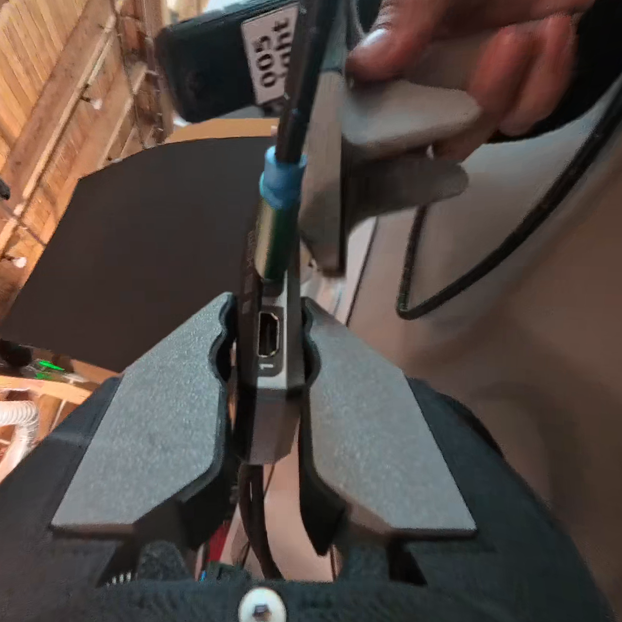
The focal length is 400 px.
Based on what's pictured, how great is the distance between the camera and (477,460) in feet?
0.252

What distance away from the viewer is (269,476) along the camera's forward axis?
0.493m

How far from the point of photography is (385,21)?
6.07 inches

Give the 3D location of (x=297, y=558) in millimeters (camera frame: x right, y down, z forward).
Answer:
(-13, 208, 321)

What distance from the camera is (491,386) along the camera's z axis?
0.189 m

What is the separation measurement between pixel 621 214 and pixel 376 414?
0.448 feet

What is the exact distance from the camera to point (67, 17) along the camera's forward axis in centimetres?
406.0

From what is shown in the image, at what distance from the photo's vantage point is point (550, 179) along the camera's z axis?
8.24 inches

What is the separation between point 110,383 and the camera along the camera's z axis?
8.7cm

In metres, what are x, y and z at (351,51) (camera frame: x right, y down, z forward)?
(0.013, -0.092, 0.155)

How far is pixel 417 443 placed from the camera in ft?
0.260

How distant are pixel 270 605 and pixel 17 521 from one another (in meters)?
0.043

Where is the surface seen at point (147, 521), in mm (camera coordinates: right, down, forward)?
(-27, 34, 60)

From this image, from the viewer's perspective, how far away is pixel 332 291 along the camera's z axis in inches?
19.73
